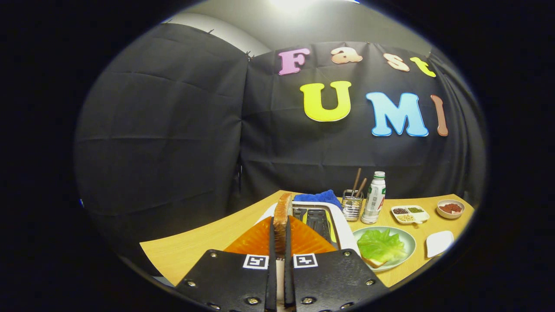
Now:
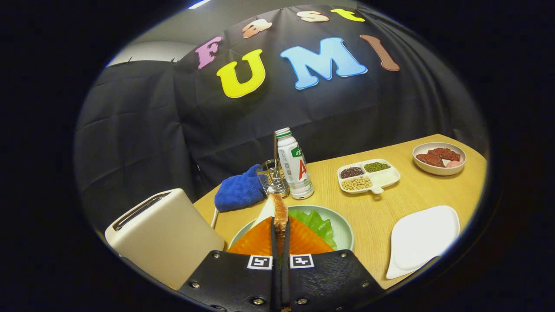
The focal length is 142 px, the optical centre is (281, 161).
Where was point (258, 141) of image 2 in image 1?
[323, 167]
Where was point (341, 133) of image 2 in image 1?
[392, 179]
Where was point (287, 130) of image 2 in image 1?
[382, 174]
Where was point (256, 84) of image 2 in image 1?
[339, 115]
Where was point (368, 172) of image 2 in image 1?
[411, 212]
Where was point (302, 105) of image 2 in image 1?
[372, 149]
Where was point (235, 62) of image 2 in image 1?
[322, 85]
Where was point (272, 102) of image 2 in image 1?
[350, 137]
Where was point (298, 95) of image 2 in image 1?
[372, 139]
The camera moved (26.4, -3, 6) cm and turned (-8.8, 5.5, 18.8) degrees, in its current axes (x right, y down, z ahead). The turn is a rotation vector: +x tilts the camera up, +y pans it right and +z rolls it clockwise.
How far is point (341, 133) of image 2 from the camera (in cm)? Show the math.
Match in image 1: (392, 179)
Lens distortion: too large to triangulate
Depth by eye ≈ 57.0 cm
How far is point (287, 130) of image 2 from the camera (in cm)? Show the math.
Match in image 1: (382, 174)
Lens distortion: too large to triangulate
Depth by eye ≈ 33.4 cm
